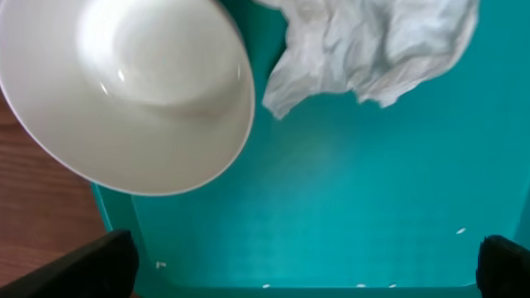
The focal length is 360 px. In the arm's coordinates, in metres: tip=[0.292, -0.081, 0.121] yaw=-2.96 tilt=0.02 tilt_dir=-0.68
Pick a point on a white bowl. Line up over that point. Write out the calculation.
White bowl: pixel (122, 60)
Going straight down, the gripper lands at: (310, 96)
Gap right in the image ≈ -0.105 m
Gap up in the image ≈ 0.015 m
Image right, in the arm's axes = (cos(yaw), sin(yaw)) = (cos(-2.96), sin(-2.96)) = (-0.984, -0.181)
Image up, in the arm's axes = (-sin(yaw), cos(yaw)) = (0.181, -0.984)
Move = gap right × image right + gap up × image up = -0.105 × (-0.984, -0.181) + 0.015 × (0.181, -0.984) = (0.106, 0.004) m
Goal = tip + move = (0.292, -0.081) + (0.106, 0.004) = (0.398, -0.077) m
Length of the move = √(0.106² + 0.004²) = 0.106 m
Lined up to begin with (within 0.02 m)? 0.106 ≥ 0.02, so no
